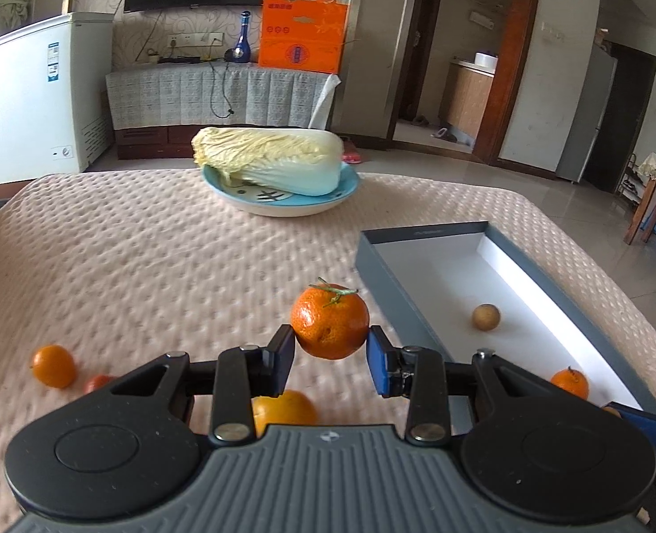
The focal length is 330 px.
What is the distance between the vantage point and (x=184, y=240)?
12.51 inches

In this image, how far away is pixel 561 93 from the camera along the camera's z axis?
78.80 inches

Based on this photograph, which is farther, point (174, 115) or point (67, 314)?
point (174, 115)

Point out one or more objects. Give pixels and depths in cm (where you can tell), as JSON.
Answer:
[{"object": "tangerine", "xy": [570, 382], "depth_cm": 19.2}, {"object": "napa cabbage", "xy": [269, 156], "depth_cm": 37.1}, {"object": "blue plate", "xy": [283, 198]}, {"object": "green stem", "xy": [337, 291], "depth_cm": 14.9}, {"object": "white freezer", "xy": [34, 96]}, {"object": "small brown fruit", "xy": [486, 317], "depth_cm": 25.8}]

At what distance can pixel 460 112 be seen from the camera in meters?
2.83

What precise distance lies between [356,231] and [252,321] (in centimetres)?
17.5

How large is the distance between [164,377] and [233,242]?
0.852ft

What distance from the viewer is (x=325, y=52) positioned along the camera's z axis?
135.8 cm

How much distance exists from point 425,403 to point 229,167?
376mm

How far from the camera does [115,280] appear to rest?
257mm

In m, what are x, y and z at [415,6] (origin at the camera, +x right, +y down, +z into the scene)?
(0.539, -1.603, 1.534)

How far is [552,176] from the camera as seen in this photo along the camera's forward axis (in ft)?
8.39

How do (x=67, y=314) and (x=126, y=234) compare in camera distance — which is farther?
(x=126, y=234)

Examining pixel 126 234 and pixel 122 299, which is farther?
pixel 126 234

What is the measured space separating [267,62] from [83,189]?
1.35 metres

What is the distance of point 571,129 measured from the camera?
7.422 ft

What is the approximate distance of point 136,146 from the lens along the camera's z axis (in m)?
1.49

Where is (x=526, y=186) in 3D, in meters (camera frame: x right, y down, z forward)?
(1.579, -0.624, 2.242)
